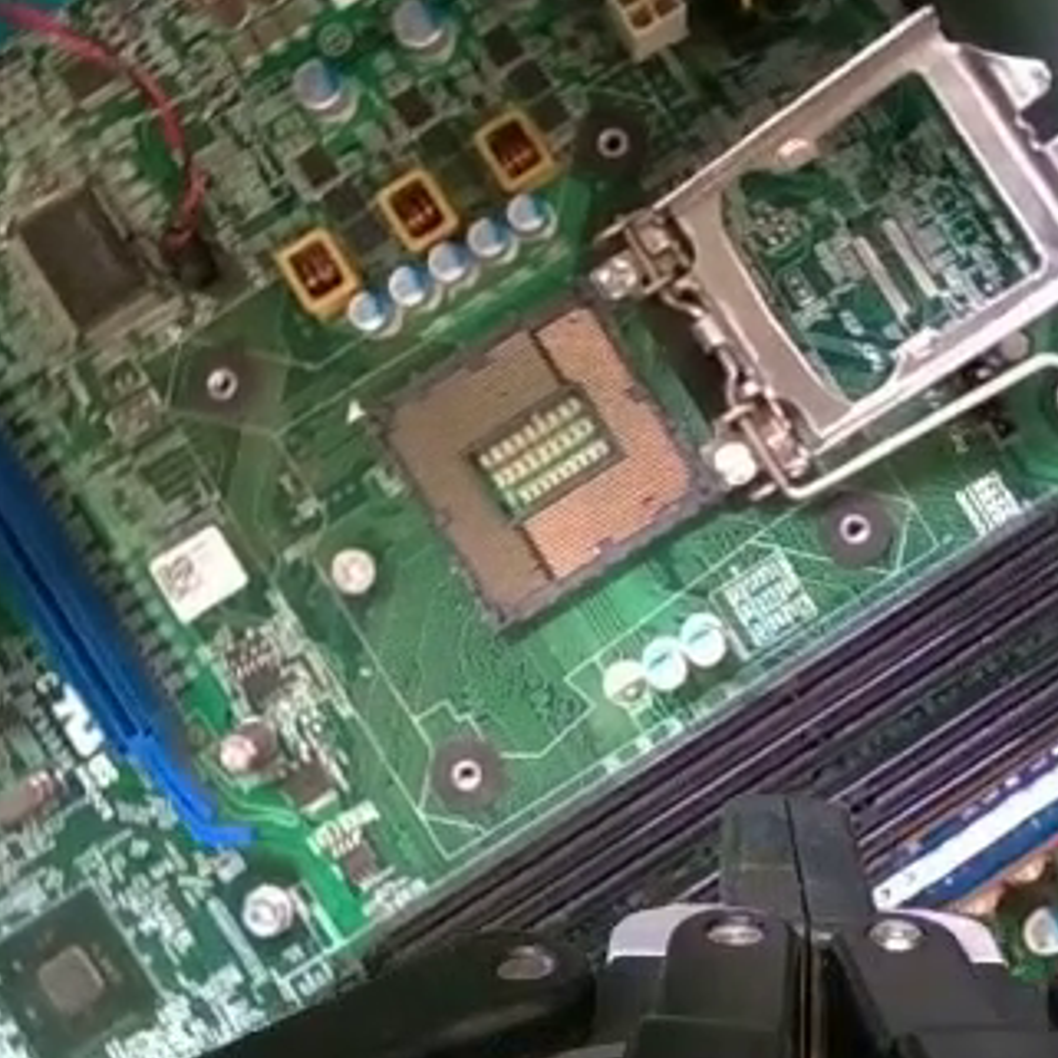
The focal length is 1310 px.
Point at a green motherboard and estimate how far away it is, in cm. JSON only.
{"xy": [278, 466], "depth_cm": 21.1}
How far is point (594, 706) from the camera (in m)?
0.212
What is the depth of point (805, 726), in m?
0.207
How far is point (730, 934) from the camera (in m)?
0.114
